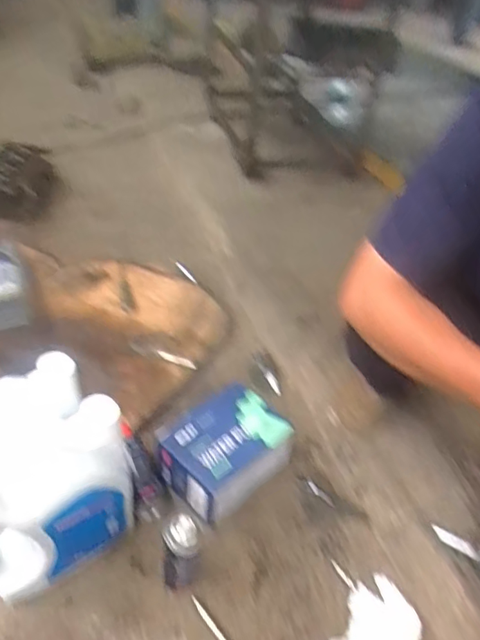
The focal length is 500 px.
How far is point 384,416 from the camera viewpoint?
3.459ft

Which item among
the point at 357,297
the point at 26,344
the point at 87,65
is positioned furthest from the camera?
the point at 87,65

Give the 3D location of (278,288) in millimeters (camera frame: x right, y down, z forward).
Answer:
(112, -91, 1431)

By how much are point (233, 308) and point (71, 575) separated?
0.77m

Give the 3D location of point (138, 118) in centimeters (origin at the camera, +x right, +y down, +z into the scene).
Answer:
(-49.0, -97.6, 241.5)

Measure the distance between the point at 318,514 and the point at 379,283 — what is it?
19.76 inches

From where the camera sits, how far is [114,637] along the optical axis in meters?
0.76

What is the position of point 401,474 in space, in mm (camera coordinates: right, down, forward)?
(316, 304, 979)

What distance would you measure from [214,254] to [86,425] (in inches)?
39.37

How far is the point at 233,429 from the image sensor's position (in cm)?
92.4

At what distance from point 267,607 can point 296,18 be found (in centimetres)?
186.2

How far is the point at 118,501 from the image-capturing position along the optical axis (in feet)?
2.48

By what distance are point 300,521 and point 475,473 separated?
1.207ft

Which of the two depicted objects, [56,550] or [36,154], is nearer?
[56,550]

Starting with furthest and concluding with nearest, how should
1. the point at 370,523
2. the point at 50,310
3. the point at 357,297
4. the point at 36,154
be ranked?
the point at 36,154
the point at 50,310
the point at 370,523
the point at 357,297

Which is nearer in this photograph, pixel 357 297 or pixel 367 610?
pixel 357 297

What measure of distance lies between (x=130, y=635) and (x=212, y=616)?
5.02 inches

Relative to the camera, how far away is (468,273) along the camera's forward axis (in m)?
0.69

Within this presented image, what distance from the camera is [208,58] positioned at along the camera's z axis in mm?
2465

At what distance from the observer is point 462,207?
0.64m

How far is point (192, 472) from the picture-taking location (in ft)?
2.78

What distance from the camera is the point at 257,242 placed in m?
1.63

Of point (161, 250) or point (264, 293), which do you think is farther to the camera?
point (161, 250)
